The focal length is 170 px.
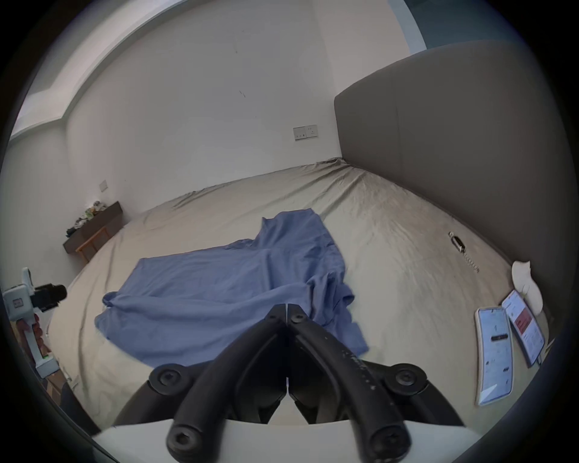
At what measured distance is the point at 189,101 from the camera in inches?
35.90

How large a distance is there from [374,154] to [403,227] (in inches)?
20.33

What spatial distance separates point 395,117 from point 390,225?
0.43m

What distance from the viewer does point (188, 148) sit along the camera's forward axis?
110.6 centimetres

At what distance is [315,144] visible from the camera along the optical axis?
1186mm

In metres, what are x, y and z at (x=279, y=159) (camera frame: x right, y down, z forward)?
(-0.079, -0.558, 1.231)

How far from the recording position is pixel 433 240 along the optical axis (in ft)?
1.00

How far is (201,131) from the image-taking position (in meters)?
1.06

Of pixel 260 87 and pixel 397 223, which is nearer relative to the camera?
pixel 397 223

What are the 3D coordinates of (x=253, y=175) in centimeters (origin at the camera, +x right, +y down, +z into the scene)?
(-28.5, -44.6, 127.8)

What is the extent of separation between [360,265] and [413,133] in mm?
487

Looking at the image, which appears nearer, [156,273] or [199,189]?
[156,273]

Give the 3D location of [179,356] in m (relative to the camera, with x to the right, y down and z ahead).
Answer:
(-0.166, 0.187, 0.176)

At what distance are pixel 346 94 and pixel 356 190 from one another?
25.85 inches

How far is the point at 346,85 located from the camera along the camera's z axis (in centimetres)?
82.2

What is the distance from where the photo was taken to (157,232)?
2.270ft

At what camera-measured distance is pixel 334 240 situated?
387 mm

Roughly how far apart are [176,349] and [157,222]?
94.3 cm

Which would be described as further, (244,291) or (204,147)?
(204,147)

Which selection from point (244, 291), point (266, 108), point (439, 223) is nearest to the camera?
point (244, 291)

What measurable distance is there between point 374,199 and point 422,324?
0.45 meters

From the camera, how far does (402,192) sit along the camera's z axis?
0.54 metres

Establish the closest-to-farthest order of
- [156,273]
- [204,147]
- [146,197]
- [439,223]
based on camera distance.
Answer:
[439,223]
[156,273]
[204,147]
[146,197]
